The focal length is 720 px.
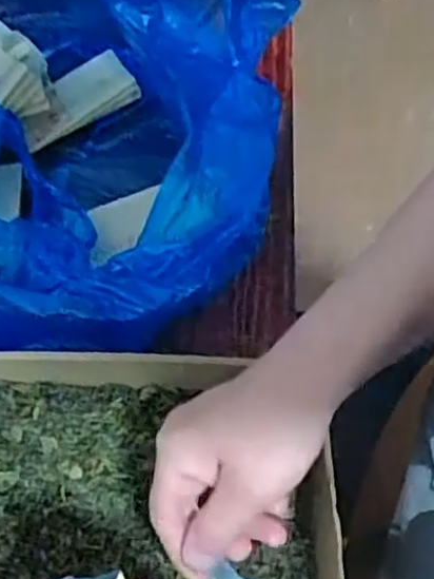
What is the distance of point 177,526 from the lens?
13.88 inches

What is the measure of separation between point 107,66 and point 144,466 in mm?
349

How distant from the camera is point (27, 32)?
64.5 centimetres

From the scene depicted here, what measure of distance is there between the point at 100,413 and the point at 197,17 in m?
0.302

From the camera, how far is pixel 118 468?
1.356ft

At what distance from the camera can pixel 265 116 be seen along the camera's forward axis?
19.63 inches

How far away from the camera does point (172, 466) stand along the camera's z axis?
34.2cm

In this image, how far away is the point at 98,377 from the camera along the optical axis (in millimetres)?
424

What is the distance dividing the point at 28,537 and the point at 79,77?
1.246 feet

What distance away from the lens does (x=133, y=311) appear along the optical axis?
16.45 inches

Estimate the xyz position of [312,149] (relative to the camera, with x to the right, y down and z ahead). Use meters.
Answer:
(0.189, -0.268, 1.487)

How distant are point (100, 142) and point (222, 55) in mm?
119

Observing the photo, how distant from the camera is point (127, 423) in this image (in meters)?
0.421

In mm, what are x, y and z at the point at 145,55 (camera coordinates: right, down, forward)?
(-52, -167, 560)

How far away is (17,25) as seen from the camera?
64.1 cm

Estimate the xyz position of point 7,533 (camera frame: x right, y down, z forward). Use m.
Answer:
(-0.120, 0.140, 0.393)
